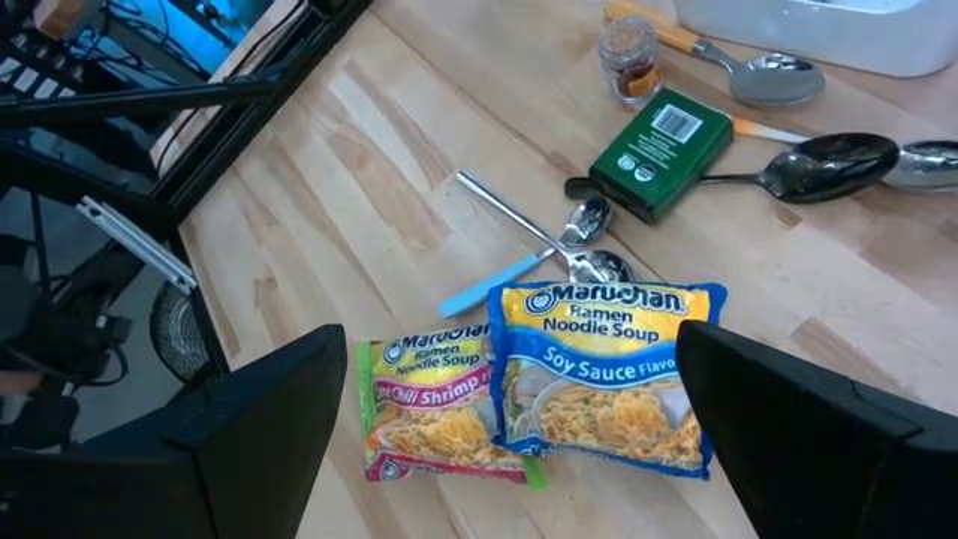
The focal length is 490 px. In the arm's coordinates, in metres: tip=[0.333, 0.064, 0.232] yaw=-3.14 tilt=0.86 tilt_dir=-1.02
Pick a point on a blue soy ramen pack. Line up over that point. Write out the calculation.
Blue soy ramen pack: pixel (590, 396)
Where the gripper would land: (683, 404)
Gap right in the image ≈ -0.048 m
Gap up in the image ≈ 0.005 m
Image right, in the arm's axes = (cos(yaw), sin(yaw)) = (cos(-3.14), sin(-3.14)) = (-1.000, -0.002)
Image up, in the arm's axes = (-sin(yaw), cos(yaw)) = (0.002, -1.000)
Move = gap right × image right + gap up × image up = -0.048 × (-1.000, -0.002) + 0.005 × (0.002, -1.000) = (0.048, -0.005) m
Target = tip + move = (0.333, 0.064) + (0.048, -0.005) = (0.381, 0.059) m
Length of the move = √(0.048² + (-0.005)²) = 0.048 m
Already lined up (within 0.02 m)? 0.048 ≥ 0.02, so no
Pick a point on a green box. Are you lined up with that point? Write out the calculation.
Green box: pixel (674, 141)
Where the gripper would land: (683, 404)
Gap right in the image ≈ 0.016 m
Gap up in the image ≈ 0.171 m
Image right, in the arm's axes = (cos(yaw), sin(yaw)) = (cos(-3.14), sin(-3.14)) = (-1.000, -0.002)
Image up, in the arm's axes = (-sin(yaw), cos(yaw)) = (0.002, -1.000)
Move = gap right × image right + gap up × image up = 0.016 × (-1.000, -0.002) + 0.171 × (0.002, -1.000) = (-0.016, -0.171) m
Target = tip + move = (0.333, 0.064) + (-0.016, -0.171) = (0.317, -0.107) m
Length of the move = √((-0.016)² + (-0.171)²) = 0.172 m
Lined up (within 0.02 m)? 0.172 ≥ 0.02, so no
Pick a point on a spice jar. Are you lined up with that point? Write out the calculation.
Spice jar: pixel (626, 42)
Where the gripper would land: (683, 404)
Gap right in the image ≈ -0.002 m
Gap up in the image ≈ 0.241 m
Image right, in the arm's axes = (cos(yaw), sin(yaw)) = (cos(-3.14), sin(-3.14)) = (-1.000, -0.002)
Image up, in the arm's axes = (-sin(yaw), cos(yaw)) = (0.002, -1.000)
Move = gap right × image right + gap up × image up = -0.002 × (-1.000, -0.002) + 0.241 × (0.002, -1.000) = (0.002, -0.241) m
Target = tip + move = (0.333, 0.064) + (0.002, -0.241) = (0.335, -0.177) m
Length of the move = √(0.002² + (-0.241)²) = 0.241 m
Lined up (within 0.02 m)? 0.241 ≥ 0.02, so no
